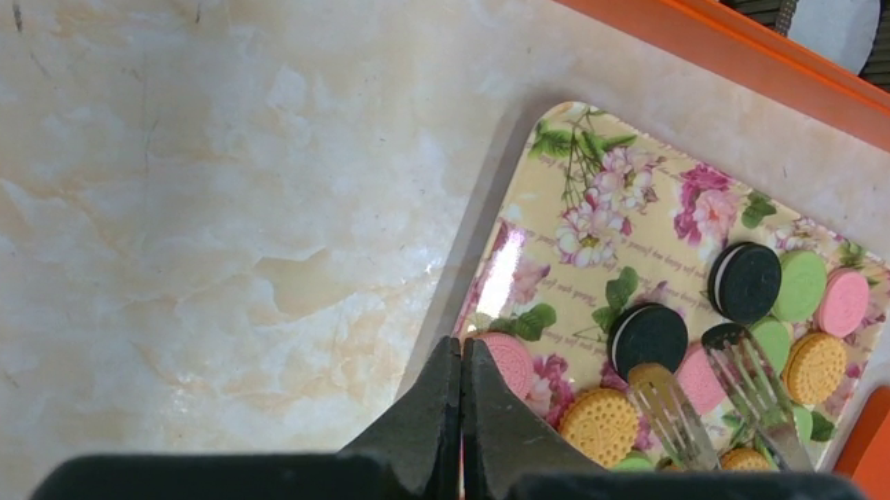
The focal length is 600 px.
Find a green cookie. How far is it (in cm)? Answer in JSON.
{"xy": [802, 265], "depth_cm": 35.5}
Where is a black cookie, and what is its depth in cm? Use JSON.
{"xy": [746, 271], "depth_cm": 33.2}
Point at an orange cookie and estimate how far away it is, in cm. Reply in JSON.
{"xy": [600, 422], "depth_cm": 31.7}
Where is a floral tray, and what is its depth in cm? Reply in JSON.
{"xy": [621, 217], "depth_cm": 30.5}
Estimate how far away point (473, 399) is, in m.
0.102
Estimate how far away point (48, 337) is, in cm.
22.3
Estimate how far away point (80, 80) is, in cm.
20.8
